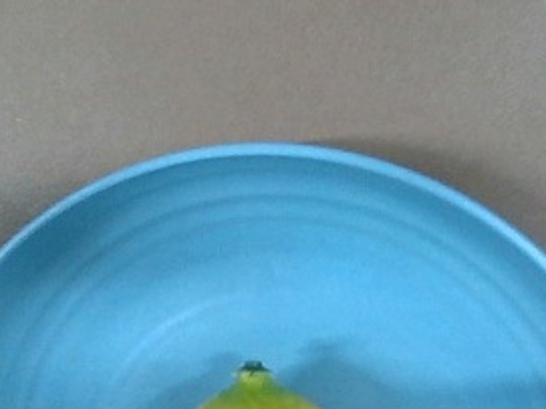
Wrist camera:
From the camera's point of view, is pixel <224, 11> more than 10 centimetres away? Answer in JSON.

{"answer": true}

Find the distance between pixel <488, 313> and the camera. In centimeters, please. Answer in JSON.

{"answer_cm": 19.1}

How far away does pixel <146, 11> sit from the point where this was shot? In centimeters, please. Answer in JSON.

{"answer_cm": 21.6}

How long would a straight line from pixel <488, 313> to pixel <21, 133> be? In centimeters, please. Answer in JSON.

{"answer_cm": 13.7}

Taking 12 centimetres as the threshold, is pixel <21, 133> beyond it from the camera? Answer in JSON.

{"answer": true}

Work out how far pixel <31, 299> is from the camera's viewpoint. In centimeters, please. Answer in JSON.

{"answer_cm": 21.0}

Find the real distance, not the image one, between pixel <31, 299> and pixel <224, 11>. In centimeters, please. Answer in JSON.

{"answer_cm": 9.2}

